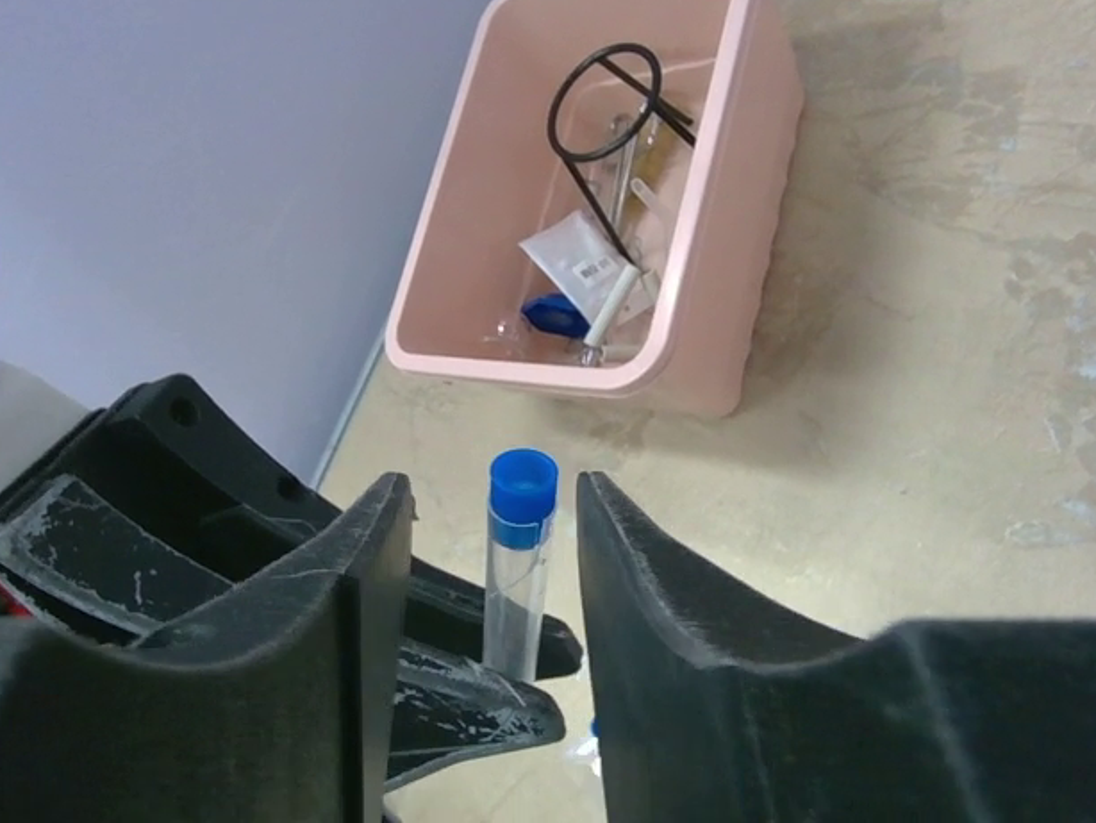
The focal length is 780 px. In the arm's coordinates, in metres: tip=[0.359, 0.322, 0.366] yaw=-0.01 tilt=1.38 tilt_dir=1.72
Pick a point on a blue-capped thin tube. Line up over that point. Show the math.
Blue-capped thin tube: at (522, 500)
Spot straight below the gripper: (927, 655)
Error right in the picture ≈ 0.011 m (measured in the arm's xy plane; from this camera angle, the point appears left of the landing spot)
Error up in the picture ≈ -0.007 m (measured in the arm's xy plane; from this camera angle, the point appears above the landing spot)
Picture right, in the arm's axes = (cos(yaw), sin(yaw)) = (cos(-0.01), sin(-0.01)) = (1.000, -0.010)
Picture up, in the arm's axes = (-sin(yaw), cos(yaw)) = (0.010, 1.000)
Move = error right × picture right + error up × picture up = 0.011 × (1.000, -0.010) + (-0.007) × (0.010, 1.000) = (0.011, -0.007) m
New position = tip + move = (0.359, 0.322) + (0.011, -0.007) = (0.370, 0.315) m
Distance to move = √(0.011² + (-0.007)²) = 0.013 m
Lined up before moving (within 0.02 m)? 0.013 < 0.02, so yes
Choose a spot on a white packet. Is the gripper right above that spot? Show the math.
White packet: at (568, 250)
Spot straight below the gripper: (927, 655)
Error right in the picture ≈ -0.167 m
Error up in the picture ≈ 0.291 m
Picture right, in the arm's axes = (cos(yaw), sin(yaw)) = (cos(-0.01), sin(-0.01)) = (1.000, -0.010)
Picture up, in the arm's axes = (-sin(yaw), cos(yaw)) = (0.010, 1.000)
Move = error right × picture right + error up × picture up = -0.167 × (1.000, -0.010) + 0.291 × (0.010, 1.000) = (-0.164, 0.293) m
New position = tip + move = (0.359, 0.322) + (-0.164, 0.293) = (0.195, 0.615) m
Distance to move = √((-0.164)² + 0.293²) = 0.336 m
Lined up (within 0.02 m)? 0.336 ≥ 0.02, so no
